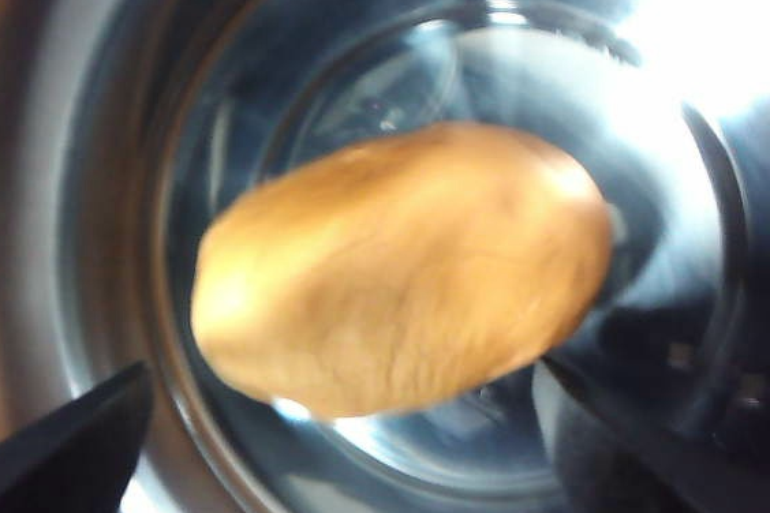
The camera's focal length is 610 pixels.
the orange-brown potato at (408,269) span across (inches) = 2.1
